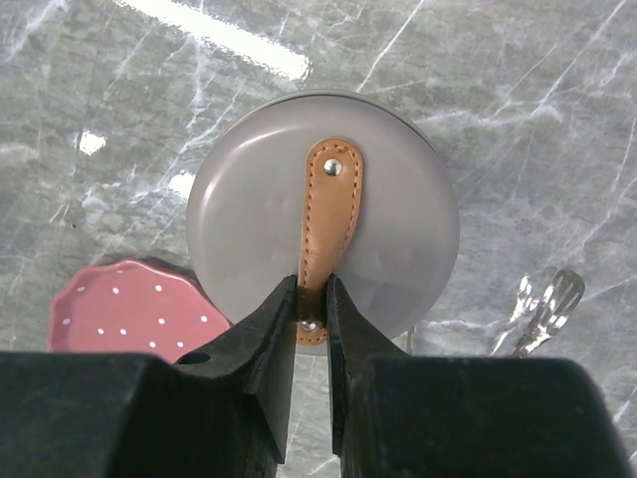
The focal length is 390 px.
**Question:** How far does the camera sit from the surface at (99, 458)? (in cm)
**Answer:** 2.9cm

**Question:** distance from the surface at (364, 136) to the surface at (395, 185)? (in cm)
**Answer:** 2.0cm

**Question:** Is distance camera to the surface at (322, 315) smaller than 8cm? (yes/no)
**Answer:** No

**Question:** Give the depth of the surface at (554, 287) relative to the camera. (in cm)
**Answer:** 33.5cm

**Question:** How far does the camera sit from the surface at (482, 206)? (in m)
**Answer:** 0.324m

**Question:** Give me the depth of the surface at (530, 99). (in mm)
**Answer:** 295mm

